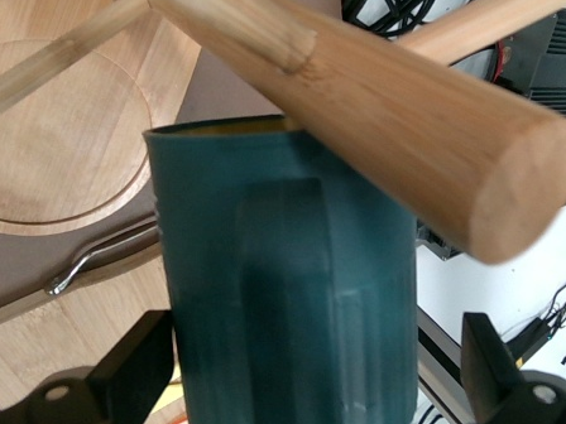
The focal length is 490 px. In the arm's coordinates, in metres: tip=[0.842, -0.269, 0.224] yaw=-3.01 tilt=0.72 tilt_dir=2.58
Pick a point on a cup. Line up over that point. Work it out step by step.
Cup: at (279, 288)
Going straight down, the gripper lands at: (144, 116)
Error right in the picture ≈ -0.022 m (measured in the arm's xy plane; from this camera angle, the point appears right of the landing spot)
Error up in the picture ≈ 0.057 m (measured in the arm's xy plane; from this camera angle, the point appears below the landing spot)
Picture right, in the arm's axes = (cos(yaw), sin(yaw)) = (cos(-3.01), sin(-3.01)) = (-0.991, -0.131)
Picture up, in the arm's axes = (-sin(yaw), cos(yaw)) = (0.131, -0.991)
Move = error right * picture right + error up * picture up = -0.022 * (-0.991, -0.131) + 0.057 * (0.131, -0.991) = (0.029, -0.054) m
New position = tip + move = (0.842, -0.269) + (0.029, -0.054) = (0.871, -0.323) m
Distance to move = sqrt(0.029^2 + (-0.054)^2) = 0.061 m
Lined up to begin with (within 0.02 m)? 0.061 >= 0.02, so no
